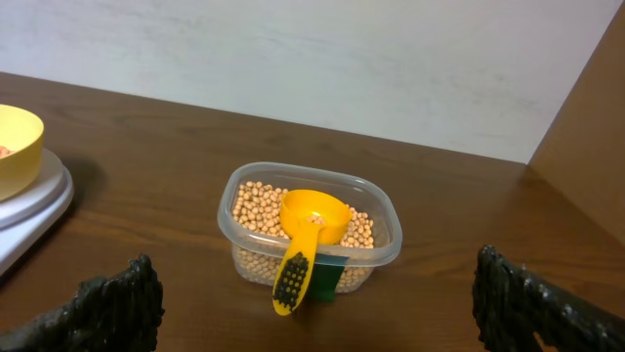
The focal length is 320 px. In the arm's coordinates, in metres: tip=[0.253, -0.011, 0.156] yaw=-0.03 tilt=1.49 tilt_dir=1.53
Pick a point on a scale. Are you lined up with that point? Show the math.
Scale: pixel (31, 210)
Where the gripper would land if lowered vertically: below the picture
Error right in the picture ~ -0.218 m
Error up in the picture ~ 0.150 m
Picture right, in the arm's axes = (cos(yaw), sin(yaw)) = (cos(-0.03), sin(-0.03)) = (1.000, -0.030)
Picture up, in the arm's axes = (-sin(yaw), cos(yaw)) = (0.030, 1.000)
Move = error right * picture right + error up * picture up = -0.218 * (1.000, -0.030) + 0.150 * (0.030, 1.000) = (-0.213, 0.157) m
New position = tip + move = (0.253, -0.011) + (-0.213, 0.157) = (0.040, 0.146) m
Distance to move = sqrt((-0.213)**2 + 0.157**2) = 0.265 m
Lined up (within 0.02 m)? 0.265 >= 0.02, so no
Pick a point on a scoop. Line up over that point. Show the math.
Scoop: pixel (307, 204)
Where the gripper would land if lowered vertically: below the picture
Error right in the picture ~ 0.015 m
Error up in the picture ~ 0.194 m
Picture right, in the arm's axes = (cos(yaw), sin(yaw)) = (cos(-0.03), sin(-0.03)) = (1.000, -0.030)
Picture up, in the arm's axes = (-sin(yaw), cos(yaw)) = (0.030, 1.000)
Move = error right * picture right + error up * picture up = 0.015 * (1.000, -0.030) + 0.194 * (0.030, 1.000) = (0.021, 0.194) m
New position = tip + move = (0.253, -0.011) + (0.021, 0.194) = (0.274, 0.183) m
Distance to move = sqrt(0.021**2 + 0.194**2) = 0.195 m
Already lined up (within 0.02 m)? 0.195 >= 0.02, so no
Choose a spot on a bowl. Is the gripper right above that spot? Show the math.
Bowl: pixel (20, 122)
Where the gripper would land if lowered vertically: below the picture
Error right in the picture ~ -0.261 m
Error up in the picture ~ 0.210 m
Picture right, in the arm's axes = (cos(yaw), sin(yaw)) = (cos(-0.03), sin(-0.03)) = (1.000, -0.030)
Picture up, in the arm's axes = (-sin(yaw), cos(yaw)) = (0.030, 1.000)
Move = error right * picture right + error up * picture up = -0.261 * (1.000, -0.030) + 0.210 * (0.030, 1.000) = (-0.255, 0.218) m
New position = tip + move = (0.253, -0.011) + (-0.255, 0.218) = (-0.002, 0.207) m
Distance to move = sqrt((-0.255)**2 + 0.218**2) = 0.335 m
Lined up (within 0.02 m)? 0.335 >= 0.02, so no
